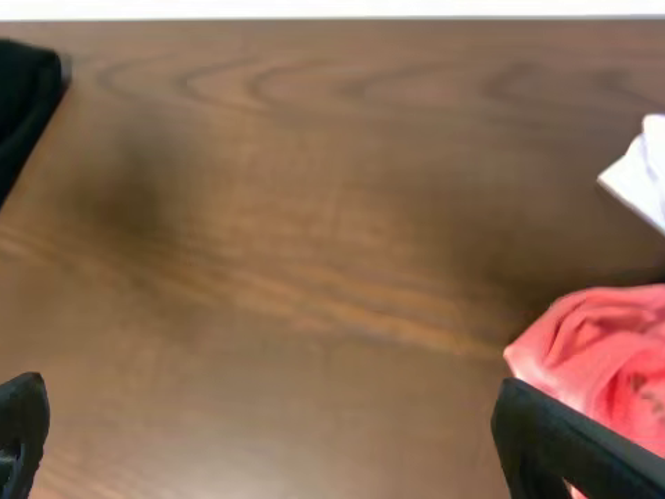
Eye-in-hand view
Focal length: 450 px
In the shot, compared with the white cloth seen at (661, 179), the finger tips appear lower.
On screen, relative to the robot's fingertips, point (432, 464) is lower.
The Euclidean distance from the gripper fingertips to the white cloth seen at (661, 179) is 0.389 m.
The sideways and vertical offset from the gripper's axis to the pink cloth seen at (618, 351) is 0.207 m to the right and 0.096 m down.
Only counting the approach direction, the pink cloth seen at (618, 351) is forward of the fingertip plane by 0.147 m.
